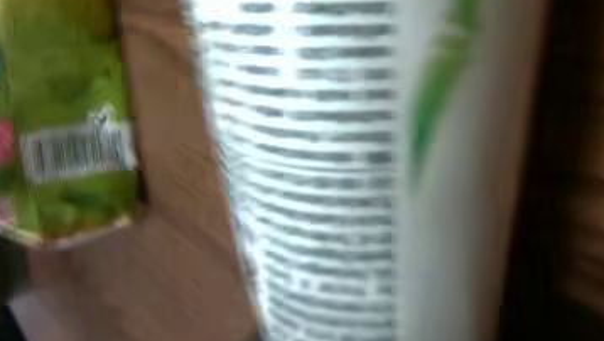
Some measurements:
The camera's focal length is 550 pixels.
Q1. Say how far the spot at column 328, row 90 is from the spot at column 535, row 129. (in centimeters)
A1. 4.5 centimeters

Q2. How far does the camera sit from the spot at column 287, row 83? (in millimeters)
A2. 56 millimeters

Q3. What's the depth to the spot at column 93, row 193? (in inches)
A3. 9.0 inches

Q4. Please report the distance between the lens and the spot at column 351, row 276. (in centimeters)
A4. 6.1 centimeters

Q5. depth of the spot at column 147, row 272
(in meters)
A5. 0.267 meters

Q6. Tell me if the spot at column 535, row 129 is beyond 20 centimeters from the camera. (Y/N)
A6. N

